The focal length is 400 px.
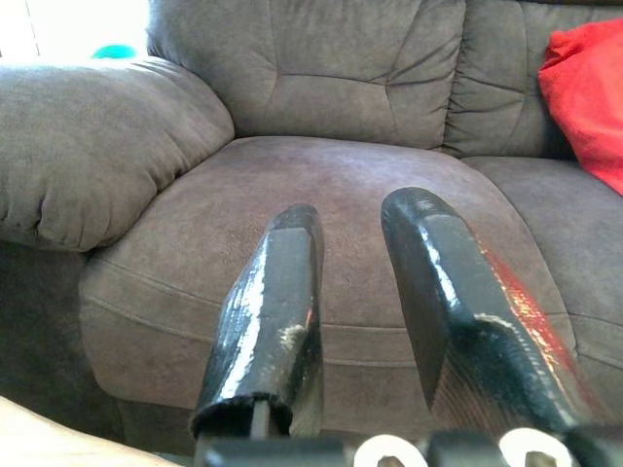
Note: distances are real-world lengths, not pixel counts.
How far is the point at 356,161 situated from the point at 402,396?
335mm

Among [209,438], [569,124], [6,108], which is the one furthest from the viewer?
[569,124]

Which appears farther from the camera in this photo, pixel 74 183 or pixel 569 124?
pixel 569 124

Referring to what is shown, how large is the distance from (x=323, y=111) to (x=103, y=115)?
0.44 metres

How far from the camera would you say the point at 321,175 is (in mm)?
523

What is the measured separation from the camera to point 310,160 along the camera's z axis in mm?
579

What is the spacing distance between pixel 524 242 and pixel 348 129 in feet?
1.40

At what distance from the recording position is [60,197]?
1.119 ft

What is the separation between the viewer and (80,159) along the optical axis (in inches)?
14.41

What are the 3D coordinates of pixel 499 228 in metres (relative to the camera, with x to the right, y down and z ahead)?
(0.229, 0.002, 0.467)

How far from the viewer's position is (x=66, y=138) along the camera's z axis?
0.37 m

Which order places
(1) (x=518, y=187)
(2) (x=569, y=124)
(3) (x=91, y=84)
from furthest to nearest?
(2) (x=569, y=124) > (1) (x=518, y=187) > (3) (x=91, y=84)

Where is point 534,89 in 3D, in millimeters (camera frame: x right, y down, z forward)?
(455, -276, 782)

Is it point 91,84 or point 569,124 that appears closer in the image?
point 91,84

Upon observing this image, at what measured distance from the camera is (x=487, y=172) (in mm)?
682

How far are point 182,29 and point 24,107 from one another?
485mm

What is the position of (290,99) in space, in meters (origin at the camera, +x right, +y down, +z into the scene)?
(-0.039, -0.252, 0.772)

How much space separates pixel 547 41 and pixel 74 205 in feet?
2.85

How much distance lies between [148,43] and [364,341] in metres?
0.76

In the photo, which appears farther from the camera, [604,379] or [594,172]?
[594,172]

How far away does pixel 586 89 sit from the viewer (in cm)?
67.2

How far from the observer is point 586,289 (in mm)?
413

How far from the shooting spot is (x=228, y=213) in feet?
1.44
